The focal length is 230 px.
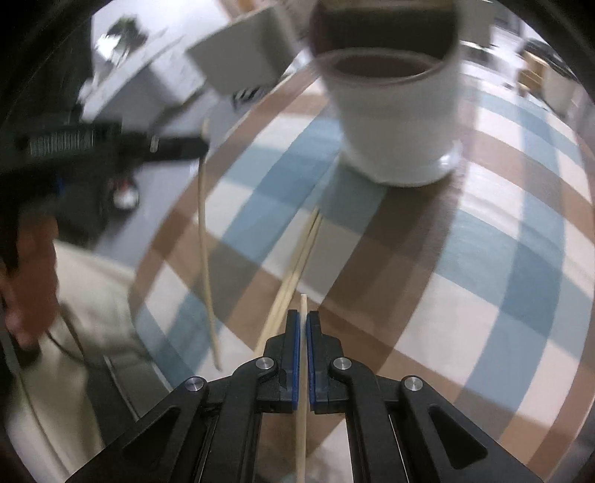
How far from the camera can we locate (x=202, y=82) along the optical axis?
4.183 ft

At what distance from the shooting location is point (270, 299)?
0.163m

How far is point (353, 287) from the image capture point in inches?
5.85

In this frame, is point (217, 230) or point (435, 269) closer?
point (435, 269)

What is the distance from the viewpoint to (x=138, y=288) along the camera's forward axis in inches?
8.75

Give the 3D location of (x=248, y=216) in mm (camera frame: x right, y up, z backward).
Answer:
(-49, 38, -199)

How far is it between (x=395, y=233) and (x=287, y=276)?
8.4 cm

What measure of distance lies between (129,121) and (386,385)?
2267mm

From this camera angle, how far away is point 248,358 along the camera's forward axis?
5.98 inches

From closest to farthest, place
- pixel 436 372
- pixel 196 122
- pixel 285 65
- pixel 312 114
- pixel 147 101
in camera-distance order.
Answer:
pixel 436 372 < pixel 312 114 < pixel 285 65 < pixel 196 122 < pixel 147 101

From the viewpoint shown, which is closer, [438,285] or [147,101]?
[438,285]

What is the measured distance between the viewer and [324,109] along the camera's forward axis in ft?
0.736

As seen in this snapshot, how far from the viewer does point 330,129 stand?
0.684ft

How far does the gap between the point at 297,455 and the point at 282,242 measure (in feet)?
0.527

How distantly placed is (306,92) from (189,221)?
22.6 centimetres

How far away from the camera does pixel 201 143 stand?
116 mm

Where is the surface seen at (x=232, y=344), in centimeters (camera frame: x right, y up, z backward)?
(-5.4, -6.5, -16.0)

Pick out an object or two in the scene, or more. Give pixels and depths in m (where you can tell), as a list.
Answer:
- table (325, 263): 0.160 m
- holder (401, 122)
